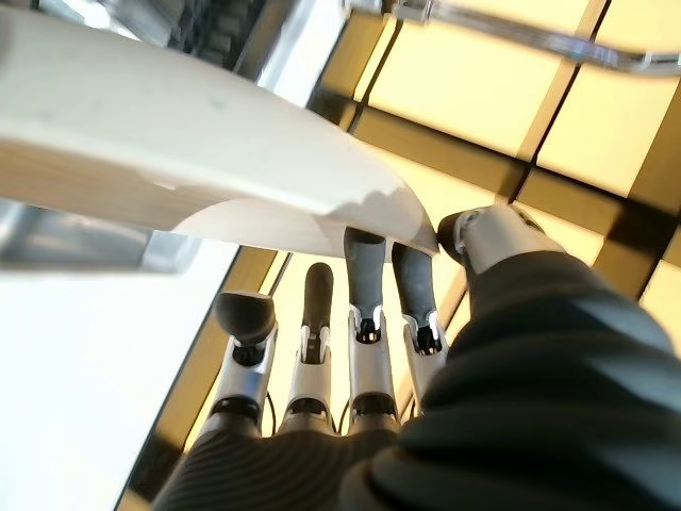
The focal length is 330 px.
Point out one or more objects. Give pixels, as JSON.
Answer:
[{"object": "plate", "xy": [192, 149]}]

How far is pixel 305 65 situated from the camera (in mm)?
358

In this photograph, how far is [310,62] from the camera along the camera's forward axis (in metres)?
0.362

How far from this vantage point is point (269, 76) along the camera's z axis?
0.320 meters

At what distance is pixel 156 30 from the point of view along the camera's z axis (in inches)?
10.45
